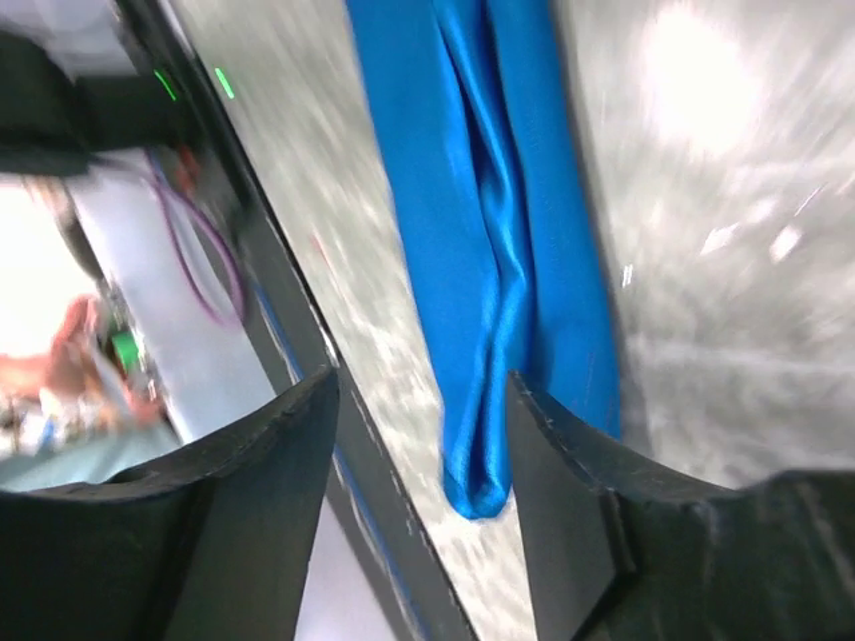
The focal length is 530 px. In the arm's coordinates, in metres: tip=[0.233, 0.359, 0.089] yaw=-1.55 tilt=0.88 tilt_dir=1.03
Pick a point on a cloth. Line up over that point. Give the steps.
Cloth: at (461, 74)
Where the gripper would land: (550, 315)
Offset right in the image ~ -0.040 m
Offset up in the image ~ 0.079 m
Image right, in the arm's axes = (cos(yaw), sin(yaw)) = (cos(-1.55), sin(-1.55)) = (0.021, -1.000)
Image up, in the arm's axes = (-sin(yaw), cos(yaw)) = (1.000, 0.021)
Move = offset right * image right + offset up * image up = -0.040 * (0.021, -1.000) + 0.079 * (1.000, 0.021) = (0.078, 0.042) m
New position = tip + move = (0.233, 0.359) + (0.078, 0.042) = (0.311, 0.401) m
Distance to move = sqrt(0.078**2 + 0.042**2) = 0.089 m
Already lined up (within 0.02 m)? 0.089 >= 0.02, so no
